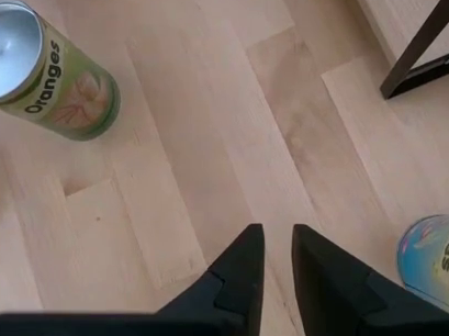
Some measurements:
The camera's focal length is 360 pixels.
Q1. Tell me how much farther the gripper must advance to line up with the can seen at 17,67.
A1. Close to 12.7 centimeters.

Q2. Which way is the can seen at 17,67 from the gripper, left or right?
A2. It's left for the can seen at 17,67.

